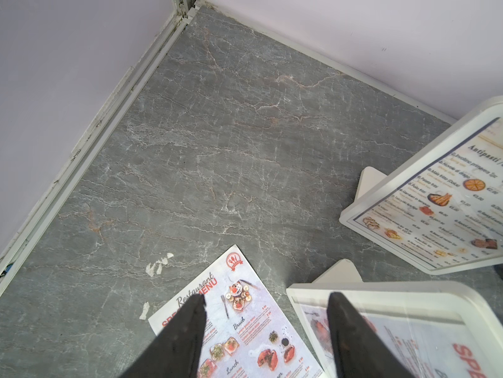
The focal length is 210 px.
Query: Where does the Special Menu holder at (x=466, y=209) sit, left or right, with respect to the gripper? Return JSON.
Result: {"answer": "right"}
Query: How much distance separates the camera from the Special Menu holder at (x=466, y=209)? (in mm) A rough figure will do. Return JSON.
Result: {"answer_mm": 225}
